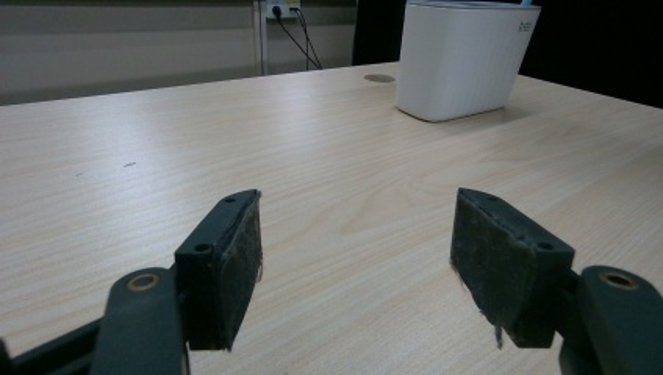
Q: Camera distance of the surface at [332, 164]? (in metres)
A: 0.275 m
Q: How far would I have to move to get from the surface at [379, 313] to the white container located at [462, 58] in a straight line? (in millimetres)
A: 274 mm
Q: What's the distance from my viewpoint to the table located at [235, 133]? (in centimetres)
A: 31.6 cm
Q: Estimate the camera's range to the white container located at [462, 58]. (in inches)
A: 13.0 in
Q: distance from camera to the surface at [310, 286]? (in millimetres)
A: 167 mm
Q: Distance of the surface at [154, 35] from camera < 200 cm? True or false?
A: True
